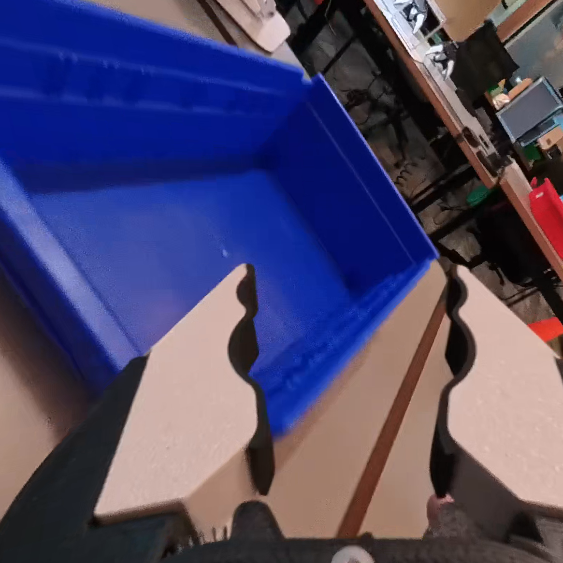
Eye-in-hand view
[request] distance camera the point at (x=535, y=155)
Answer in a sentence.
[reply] Its depth is about 3481 millimetres.
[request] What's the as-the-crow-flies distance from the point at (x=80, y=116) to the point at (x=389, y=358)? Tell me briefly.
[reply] Roughly 333 millimetres.
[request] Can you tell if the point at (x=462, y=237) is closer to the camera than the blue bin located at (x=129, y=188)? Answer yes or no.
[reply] no
